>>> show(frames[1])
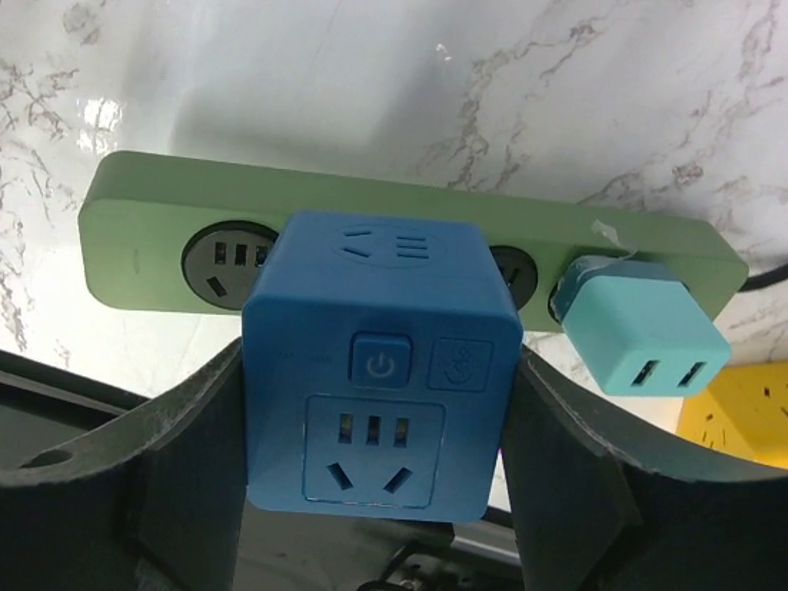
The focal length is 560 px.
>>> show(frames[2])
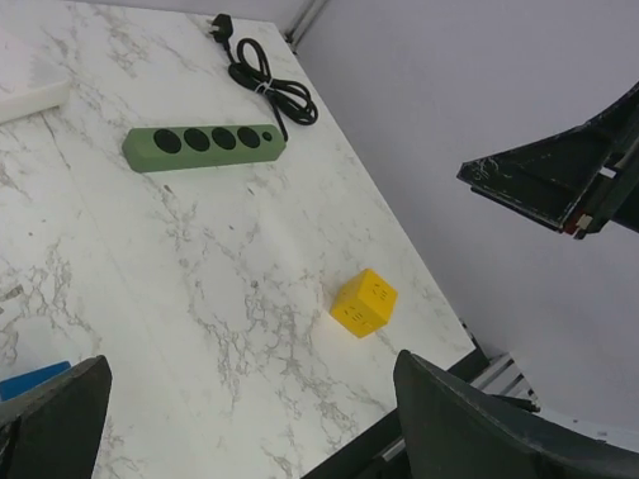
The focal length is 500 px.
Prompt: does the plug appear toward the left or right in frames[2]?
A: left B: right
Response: A: left

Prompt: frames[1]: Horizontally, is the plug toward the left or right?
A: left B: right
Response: B: right

